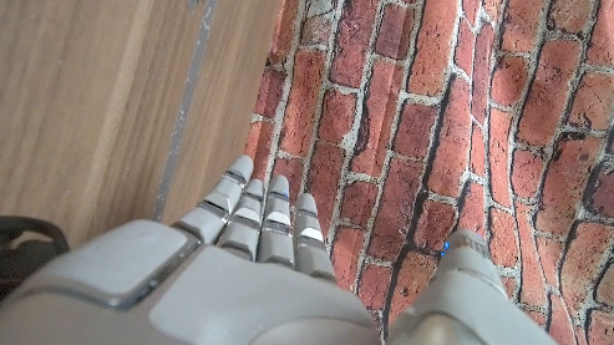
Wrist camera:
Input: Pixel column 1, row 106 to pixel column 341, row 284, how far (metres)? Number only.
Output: 0.523
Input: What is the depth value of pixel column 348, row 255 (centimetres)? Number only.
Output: 54.2
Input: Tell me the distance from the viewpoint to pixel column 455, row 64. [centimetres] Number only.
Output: 50.1
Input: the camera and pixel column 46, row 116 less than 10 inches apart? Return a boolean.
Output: true
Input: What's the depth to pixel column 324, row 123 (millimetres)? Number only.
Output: 521
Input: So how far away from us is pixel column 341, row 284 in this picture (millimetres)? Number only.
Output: 535
